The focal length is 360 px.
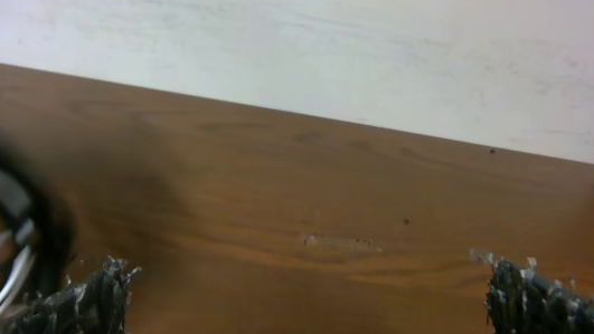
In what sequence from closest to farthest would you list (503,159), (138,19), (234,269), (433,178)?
(234,269) → (433,178) → (138,19) → (503,159)

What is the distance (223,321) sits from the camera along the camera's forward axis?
0.267 m

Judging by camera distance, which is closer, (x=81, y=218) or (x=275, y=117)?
(x=81, y=218)

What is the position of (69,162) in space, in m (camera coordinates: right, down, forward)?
(-0.248, -0.005, 0.397)

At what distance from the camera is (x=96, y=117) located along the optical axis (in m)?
0.490

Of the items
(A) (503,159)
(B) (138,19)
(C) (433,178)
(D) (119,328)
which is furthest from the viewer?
(A) (503,159)

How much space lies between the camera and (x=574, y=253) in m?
0.409

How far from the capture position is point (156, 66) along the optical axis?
583mm

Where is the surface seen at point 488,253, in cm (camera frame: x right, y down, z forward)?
(20.4, 9.2, 38.3)

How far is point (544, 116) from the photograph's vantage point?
57.4cm

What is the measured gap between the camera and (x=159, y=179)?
1.305 ft

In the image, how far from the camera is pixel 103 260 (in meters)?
0.295

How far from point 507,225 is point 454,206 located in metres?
0.064

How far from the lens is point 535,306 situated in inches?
2.92

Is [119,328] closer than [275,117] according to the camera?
Yes

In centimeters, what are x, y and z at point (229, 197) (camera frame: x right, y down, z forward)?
(-7.2, 3.2, 39.1)

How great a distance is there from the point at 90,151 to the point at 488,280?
17.73 inches

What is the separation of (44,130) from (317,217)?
34.8cm

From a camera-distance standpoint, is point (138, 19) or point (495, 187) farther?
point (138, 19)

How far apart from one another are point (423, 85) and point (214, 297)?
17.58 inches

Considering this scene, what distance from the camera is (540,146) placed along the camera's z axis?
0.600 meters

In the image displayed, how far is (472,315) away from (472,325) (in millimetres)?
11

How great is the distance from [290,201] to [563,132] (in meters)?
0.489
